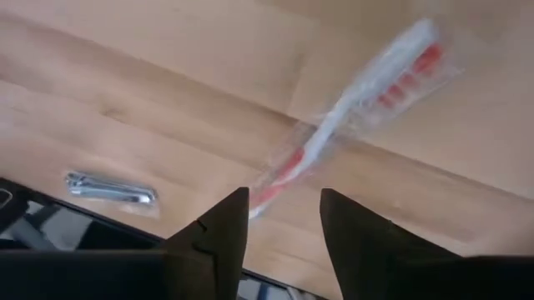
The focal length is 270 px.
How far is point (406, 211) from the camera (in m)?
0.155
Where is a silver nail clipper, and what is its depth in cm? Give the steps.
Location: (89, 186)
Edges: (109, 199), (112, 178)
Size in the image = √((112 − 109)² + (199 − 178)²) = 21 px
Actual size ≈ 1.8 cm
Distance from the camera = focal length × actual size ÷ size in the image = 270 × 1.8 ÷ 21 = 23.1 cm
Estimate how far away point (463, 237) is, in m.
0.155
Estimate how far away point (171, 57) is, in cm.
13.1
